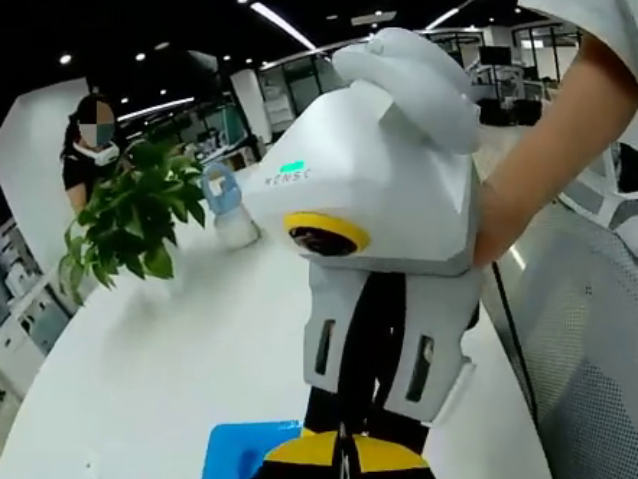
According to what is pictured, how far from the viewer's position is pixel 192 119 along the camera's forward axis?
4909mm

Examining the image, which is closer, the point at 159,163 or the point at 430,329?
the point at 430,329

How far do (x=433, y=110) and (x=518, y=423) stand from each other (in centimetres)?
28.8

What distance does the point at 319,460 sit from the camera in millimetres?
77

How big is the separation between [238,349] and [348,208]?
40.1 centimetres

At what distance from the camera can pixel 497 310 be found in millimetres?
329

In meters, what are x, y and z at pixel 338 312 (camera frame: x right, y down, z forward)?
(0.009, 0.034, 0.137)

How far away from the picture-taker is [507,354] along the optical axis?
0.918ft

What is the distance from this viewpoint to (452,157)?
0.289 feet

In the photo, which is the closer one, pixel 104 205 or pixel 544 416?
pixel 544 416

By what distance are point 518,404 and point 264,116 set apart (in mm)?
5957

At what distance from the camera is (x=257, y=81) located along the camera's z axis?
5.214 m

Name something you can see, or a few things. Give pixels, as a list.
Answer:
- mesh chair [621,390]

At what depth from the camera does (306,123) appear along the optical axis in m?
0.088

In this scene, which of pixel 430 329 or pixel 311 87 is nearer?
pixel 430 329

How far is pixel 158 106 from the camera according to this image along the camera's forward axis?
4393mm

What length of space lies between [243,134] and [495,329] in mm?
1895

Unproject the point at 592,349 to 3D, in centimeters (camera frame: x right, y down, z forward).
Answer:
(26.4, 9.7, 19.1)
